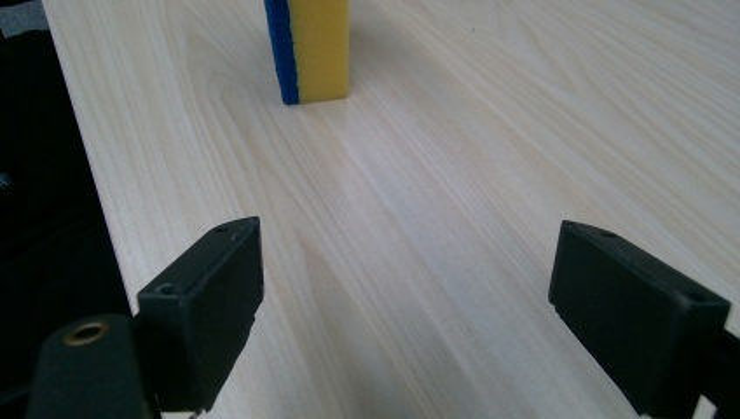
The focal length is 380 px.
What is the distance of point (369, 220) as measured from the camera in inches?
6.45

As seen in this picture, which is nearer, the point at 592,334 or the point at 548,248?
the point at 592,334

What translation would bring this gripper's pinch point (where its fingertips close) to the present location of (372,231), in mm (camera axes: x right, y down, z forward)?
(-7, 1, 49)

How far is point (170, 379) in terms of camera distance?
0.07 meters

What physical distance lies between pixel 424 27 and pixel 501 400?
0.21 metres

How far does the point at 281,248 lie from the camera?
0.511 ft

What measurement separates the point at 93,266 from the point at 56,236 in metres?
0.05

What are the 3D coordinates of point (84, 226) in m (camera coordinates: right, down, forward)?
(-0.214, 0.012, 0.283)

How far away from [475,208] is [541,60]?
0.380 feet

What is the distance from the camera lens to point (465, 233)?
0.533 ft

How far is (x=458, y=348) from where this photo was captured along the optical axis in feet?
0.45

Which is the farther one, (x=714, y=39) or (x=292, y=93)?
(x=714, y=39)

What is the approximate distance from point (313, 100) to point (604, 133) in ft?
0.50

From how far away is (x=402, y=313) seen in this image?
0.473 ft

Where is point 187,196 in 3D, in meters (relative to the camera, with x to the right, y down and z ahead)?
(-0.080, -0.006, 0.166)

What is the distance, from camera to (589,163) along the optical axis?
7.24 inches

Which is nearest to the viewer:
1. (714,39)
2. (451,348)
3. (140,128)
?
(451,348)

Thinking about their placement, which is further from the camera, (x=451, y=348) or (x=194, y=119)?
(x=194, y=119)

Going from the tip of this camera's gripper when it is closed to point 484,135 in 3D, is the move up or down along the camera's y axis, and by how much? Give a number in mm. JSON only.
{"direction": "up", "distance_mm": 46}

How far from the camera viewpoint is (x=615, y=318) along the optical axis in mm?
77

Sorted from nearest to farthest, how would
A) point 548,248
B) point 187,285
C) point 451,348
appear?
point 187,285, point 451,348, point 548,248

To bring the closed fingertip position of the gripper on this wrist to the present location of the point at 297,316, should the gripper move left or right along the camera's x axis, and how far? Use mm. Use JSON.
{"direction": "left", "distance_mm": 36}

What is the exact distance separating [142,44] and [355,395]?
0.725 feet

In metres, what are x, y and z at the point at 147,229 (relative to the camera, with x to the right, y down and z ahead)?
(-0.092, 0.008, 0.158)

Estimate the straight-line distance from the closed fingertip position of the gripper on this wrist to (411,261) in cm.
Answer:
4.5

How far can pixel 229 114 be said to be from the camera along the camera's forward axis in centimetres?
19.2

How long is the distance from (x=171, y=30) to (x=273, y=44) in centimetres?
9.9
